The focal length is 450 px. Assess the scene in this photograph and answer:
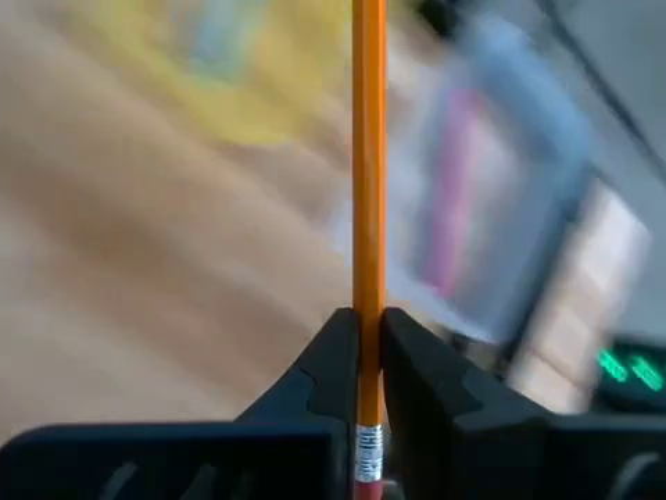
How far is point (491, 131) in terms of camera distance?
38.5 cm

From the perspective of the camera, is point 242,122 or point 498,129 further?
point 498,129

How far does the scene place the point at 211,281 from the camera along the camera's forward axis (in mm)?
276

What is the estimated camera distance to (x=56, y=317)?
23.6 centimetres

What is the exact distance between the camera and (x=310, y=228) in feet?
1.011

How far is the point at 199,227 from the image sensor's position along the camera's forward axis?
0.893 feet

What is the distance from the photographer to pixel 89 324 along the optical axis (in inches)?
9.58

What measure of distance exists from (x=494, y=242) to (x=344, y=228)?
14.6cm

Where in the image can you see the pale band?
(361, 447)

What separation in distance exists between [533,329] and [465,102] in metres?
0.214

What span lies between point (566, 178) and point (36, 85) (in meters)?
0.413

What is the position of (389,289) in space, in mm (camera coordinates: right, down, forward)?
(42, 30, 339)

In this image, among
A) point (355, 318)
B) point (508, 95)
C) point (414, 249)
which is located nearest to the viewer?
point (355, 318)

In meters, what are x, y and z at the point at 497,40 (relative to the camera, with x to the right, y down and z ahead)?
(0.136, -0.173, 0.371)

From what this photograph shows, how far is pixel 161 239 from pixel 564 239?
0.359m

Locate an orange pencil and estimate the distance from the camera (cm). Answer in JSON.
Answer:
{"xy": [366, 165], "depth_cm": 9.8}

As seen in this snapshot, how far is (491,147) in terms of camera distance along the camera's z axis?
1.266 ft

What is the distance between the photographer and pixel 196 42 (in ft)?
0.889

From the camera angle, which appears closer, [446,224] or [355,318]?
[355,318]
